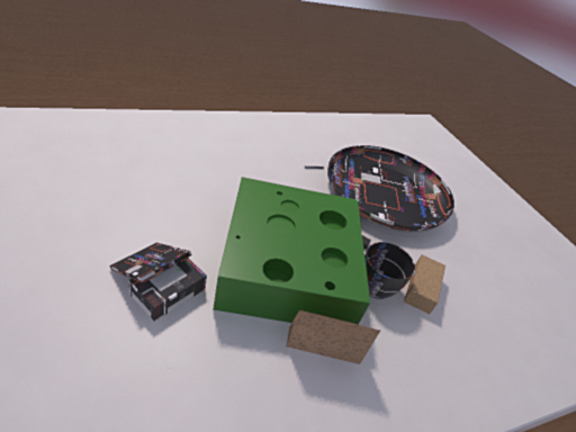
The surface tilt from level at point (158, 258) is 31°.
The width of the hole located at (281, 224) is 35 mm.
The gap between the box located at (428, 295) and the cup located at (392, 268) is 9 mm.
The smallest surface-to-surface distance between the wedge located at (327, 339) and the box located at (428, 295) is 95 mm.
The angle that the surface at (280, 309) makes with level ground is 90°.
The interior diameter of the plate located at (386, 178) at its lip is 209 mm.
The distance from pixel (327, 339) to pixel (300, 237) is 122 mm.
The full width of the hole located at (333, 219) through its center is 37 mm.
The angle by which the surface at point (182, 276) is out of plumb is 90°.
